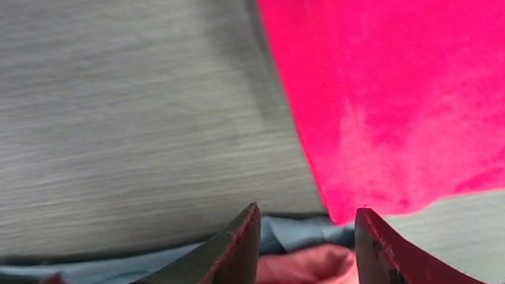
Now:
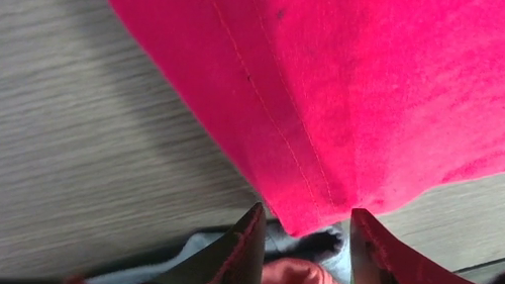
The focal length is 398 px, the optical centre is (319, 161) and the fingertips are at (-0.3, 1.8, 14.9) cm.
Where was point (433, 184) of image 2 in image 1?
[447, 193]
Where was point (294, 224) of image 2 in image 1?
[338, 213]
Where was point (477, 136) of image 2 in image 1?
[478, 152]
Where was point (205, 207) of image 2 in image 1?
[277, 191]
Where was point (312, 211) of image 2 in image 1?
[353, 203]
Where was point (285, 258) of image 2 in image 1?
[327, 243]
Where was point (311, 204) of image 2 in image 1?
[353, 196]
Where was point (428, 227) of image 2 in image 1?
[448, 246]
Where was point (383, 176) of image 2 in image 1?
[407, 176]
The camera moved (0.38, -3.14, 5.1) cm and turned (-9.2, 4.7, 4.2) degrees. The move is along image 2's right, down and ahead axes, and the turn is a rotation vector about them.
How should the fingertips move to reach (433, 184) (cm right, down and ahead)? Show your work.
Match in image 1: (447, 193)
Lens distortion: small
Corrected for the turn = (447, 193) rotated by (9.2, -4.7, -4.2) degrees = (412, 121)
Shift in y = 121 - 184 = -63 px
Pixels from centre = 121 - 161 = -40 px
Depth = (focal length * move down - pixels from centre * move ahead) / shift = (398 * (-3.14) - (-40) * 5.1) / (-63) = (-1249.72 - (-204)) / (-63) = -1045.72 / (-63) = 16.6 cm
Right of the camera = (x - centre x) * depth / focal length = (433 - 319) * 16.6 / 398 = 4.8 cm
Down from the camera = (y - centre y) * depth / focal length = (184 - 161) * 16.6 / 398 = 1.0 cm
From the fingertips = (right, down, depth) - fingertips = (4.8, 1.0, 16.6) - (-0.3, 1.8, 14.9) = (5.1, -0.8, 1.7) cm
Is that point where the fingertips would close? no
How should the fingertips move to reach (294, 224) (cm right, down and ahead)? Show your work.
Match in image 1: (338, 213)
Lens distortion: small
Corrected for the turn = (338, 213) rotated by (9.2, -4.7, -4.2) degrees = (307, 148)
Shift in y = 148 - 224 = -76 px
Pixels from centre = 148 - 161 = -13 px
Depth = (focal length * move down - pixels from centre * move ahead) / shift = (398 * (-3.14) - (-13) * 5.1) / (-76) = (-1249.72 - (-66.3)) / (-76) = -1183.42 / (-76) = 15.6 cm
Right of the camera = (x - centre x) * depth / focal length = (294 - 319) * 15.6 / 398 = -1.0 cm
Down from the camera = (y - centre y) * depth / focal length = (224 - 161) * 15.6 / 398 = 2.5 cm
From the fingertips = (right, down, depth) - fingertips = (-1.0, 2.5, 15.6) - (-0.3, 1.8, 14.9) = (-0.7, 0.7, 0.7) cm
Is that point where the fingertips would close? yes
